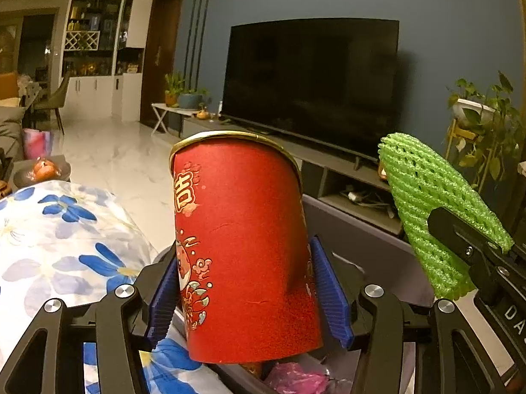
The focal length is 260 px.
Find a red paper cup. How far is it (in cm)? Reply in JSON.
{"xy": [241, 246], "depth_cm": 8.0}
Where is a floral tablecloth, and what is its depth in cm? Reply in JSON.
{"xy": [40, 230], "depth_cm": 23.2}
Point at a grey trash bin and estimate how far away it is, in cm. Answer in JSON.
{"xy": [372, 246], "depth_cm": 29.0}
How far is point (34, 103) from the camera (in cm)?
245.1
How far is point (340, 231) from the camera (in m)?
0.314
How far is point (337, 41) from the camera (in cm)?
140.4
